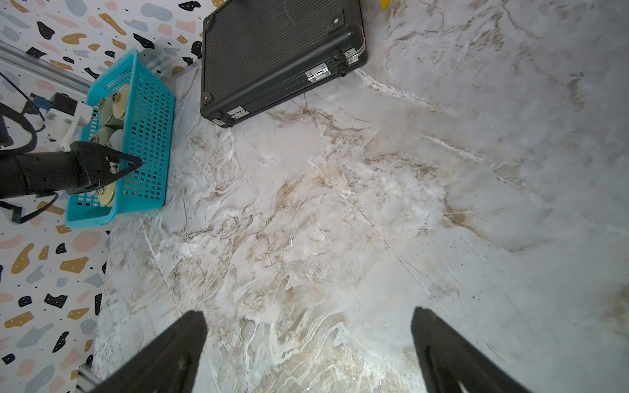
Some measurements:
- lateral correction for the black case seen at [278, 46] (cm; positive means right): -5
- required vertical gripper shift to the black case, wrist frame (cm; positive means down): -13
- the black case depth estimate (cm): 33
